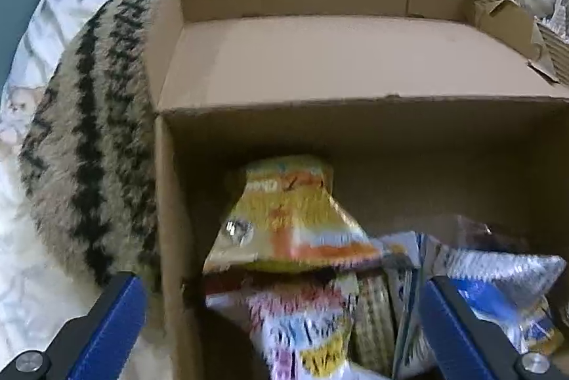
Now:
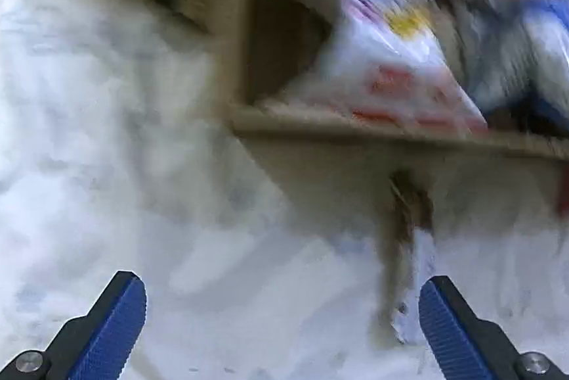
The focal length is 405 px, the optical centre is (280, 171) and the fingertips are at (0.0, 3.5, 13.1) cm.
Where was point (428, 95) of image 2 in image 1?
out of view
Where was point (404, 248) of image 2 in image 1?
out of view
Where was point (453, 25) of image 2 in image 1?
[384, 286]
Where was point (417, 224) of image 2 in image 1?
out of view
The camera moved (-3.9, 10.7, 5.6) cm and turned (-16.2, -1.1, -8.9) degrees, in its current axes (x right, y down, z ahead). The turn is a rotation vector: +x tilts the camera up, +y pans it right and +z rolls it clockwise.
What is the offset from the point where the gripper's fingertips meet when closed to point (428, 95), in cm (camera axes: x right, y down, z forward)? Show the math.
Match in image 1: out of view, so can't triangulate
Depth by eye ~ 16.5 cm
Right of the camera ~ 6.4 cm
Down from the camera ~ -3.3 cm
Offset = (right, down, depth) - fingertips = (6.4, -3.3, 16.5) - (0.0, 3.5, 13.1) = (6.4, -6.8, 3.4) cm
Would closing now pinch that exact spot? no
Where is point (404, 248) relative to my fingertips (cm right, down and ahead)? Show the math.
Match in image 1: out of view, so can't triangulate
Depth by eye ~ 19.1 cm
Right of the camera ~ 6.1 cm
Down from the camera ~ 3.8 cm
Offset = (right, down, depth) - fingertips = (6.1, 3.8, 19.1) - (0.0, 3.5, 13.1) = (6.1, 0.3, 6.0) cm
Would closing now pinch that exact spot? no
